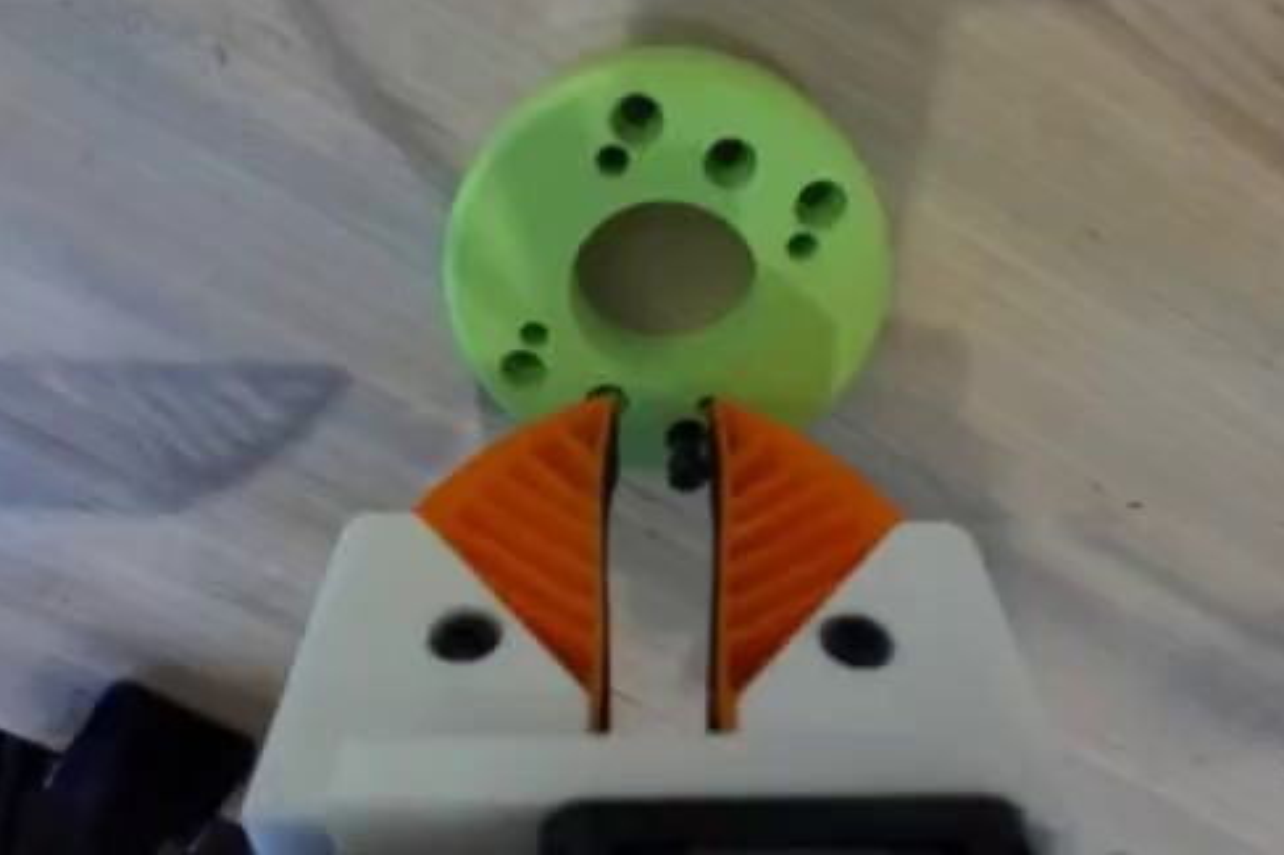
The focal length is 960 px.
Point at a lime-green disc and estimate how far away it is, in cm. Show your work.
Location: (669, 127)
Edges: (451, 309), (872, 192)
Size in the image = √((872 - 451)² + (309 - 192)²) = 437 px
Actual size ≈ 8.5 cm
Distance from the camera = focal length × actual size / size in the image = 960 × 8.5 / 437 = 18.7 cm
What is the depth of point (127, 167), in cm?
20.3
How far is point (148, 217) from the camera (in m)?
0.209
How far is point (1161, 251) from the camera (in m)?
0.203
